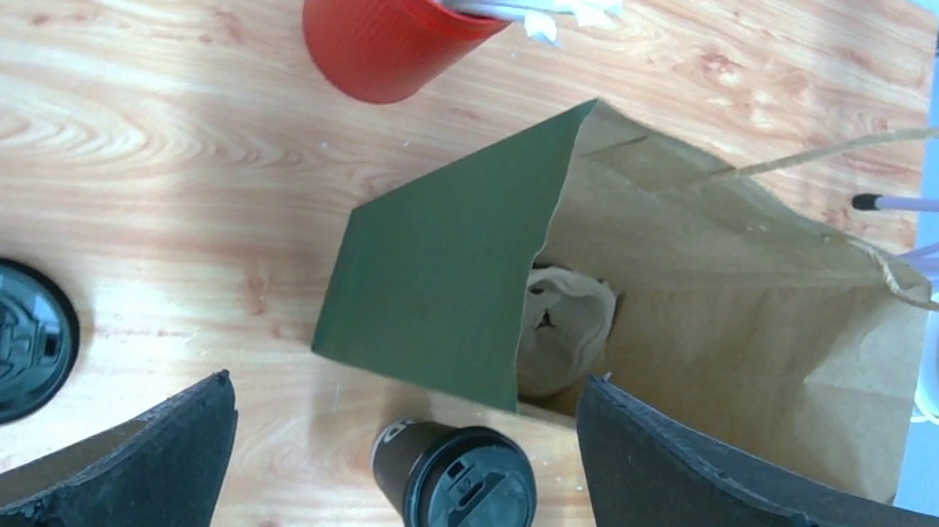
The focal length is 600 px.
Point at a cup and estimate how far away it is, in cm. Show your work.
Pixel: (455, 476)
Edge pixels: (402, 517), (520, 449)
Apparent size = sqrt((520 - 402)^2 + (517 - 449)^2) = 136 px
Physical size: about 8.3 cm
Depth = focal length * physical size / apparent size = 600 * 8.3 / 136 = 36.6 cm
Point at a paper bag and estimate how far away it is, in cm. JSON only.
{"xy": [767, 340], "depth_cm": 33.9}
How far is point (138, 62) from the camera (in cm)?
38.2
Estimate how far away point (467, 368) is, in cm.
22.4
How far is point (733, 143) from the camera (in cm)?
59.5
